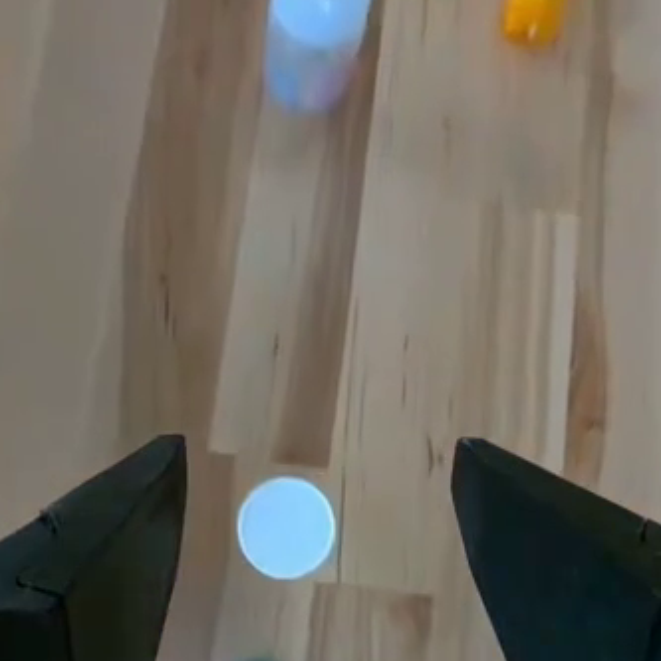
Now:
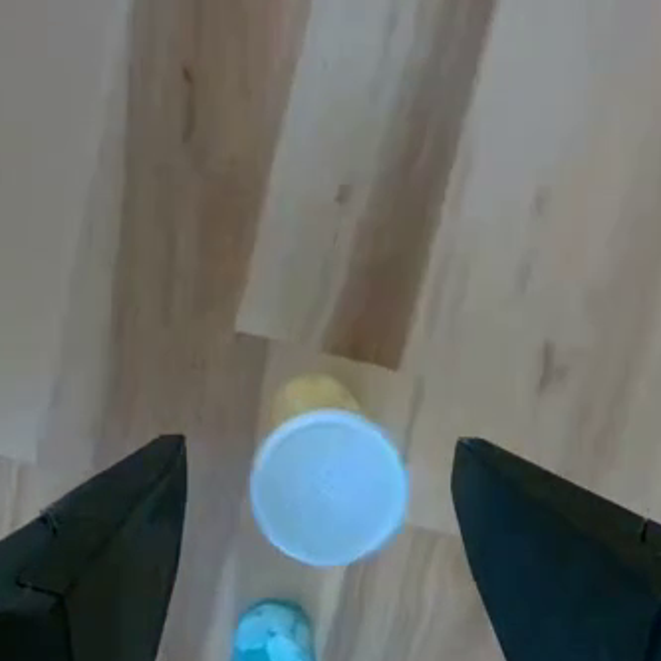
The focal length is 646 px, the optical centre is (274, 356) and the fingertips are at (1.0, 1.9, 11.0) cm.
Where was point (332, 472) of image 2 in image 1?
[291, 515]
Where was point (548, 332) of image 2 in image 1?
[426, 430]
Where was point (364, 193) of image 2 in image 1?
[290, 346]
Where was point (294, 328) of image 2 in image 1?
[251, 446]
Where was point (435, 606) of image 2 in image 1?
[381, 649]
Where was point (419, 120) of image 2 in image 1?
[320, 293]
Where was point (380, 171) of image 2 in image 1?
[298, 330]
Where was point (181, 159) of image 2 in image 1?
[161, 334]
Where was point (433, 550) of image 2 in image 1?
[373, 603]
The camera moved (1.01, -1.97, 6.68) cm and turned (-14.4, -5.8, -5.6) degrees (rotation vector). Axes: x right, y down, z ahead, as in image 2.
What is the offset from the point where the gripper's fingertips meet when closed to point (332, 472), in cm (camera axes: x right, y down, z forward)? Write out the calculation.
In image 1: (291, 515)
Lens distortion: small
With the camera's turn undone = (291, 515) rotated by (14.4, 5.8, 5.6) degrees = (348, 354)
Disparity in y = 354 - 472 = -118 px
Pixels from centre = 354 - 356 = -2 px
Depth = (focal length * move down - pixels from centre * move ahead) / disparity = (646 * (-1.97) - (-2) * 6.68) / (-118) = (-1272.62 - (-13.36)) / (-118) = -1259.26 / (-118) = 10.7 cm
Right of the camera = (x - centre x) * depth / focal length = (332 - 274) * 10.7 / 646 = 1.0 cm
Down from the camera = (y - centre y) * depth / focal length = (472 - 356) * 10.7 / 646 = 1.9 cm
From the fingertips = (right, down, depth) - fingertips = (1.0, 1.9, 10.7) - (1.0, 1.9, 11.0) = (0.0, 0.0, -0.3) cm
Would the fingertips close on that exact spot? yes
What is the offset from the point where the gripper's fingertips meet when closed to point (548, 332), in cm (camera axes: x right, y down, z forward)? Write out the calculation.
In image 1: (426, 430)
Lens distortion: small
With the camera's turn undone = (426, 430) rotated by (14.4, 5.8, 5.6) degrees = (497, 285)
Disparity in x = 497 - 548 = -51 px
Pixels from centre = 497 - 274 = 223 px
Depth = (focal length * move right - pixels from centre * move ahead) / disparity = (646 * 1.01 - 223 * 6.68) / (-51) = (652.46 - 1489.64) / (-51) = -837.18 / (-51) = 16.4 cm
Right of the camera = (x - centre x) * depth / focal length = (548 - 274) * 16.4 / 646 = 7.0 cm
Down from the camera = (y - centre y) * depth / focal length = (332 - 356) * 16.4 / 646 = -0.6 cm
From the fingertips = (right, down, depth) - fingertips = (7.0, -0.6, 16.4) - (1.0, 1.9, 11.0) = (6.0, -2.5, 5.4) cm
Would the fingertips close on that exact spot? no
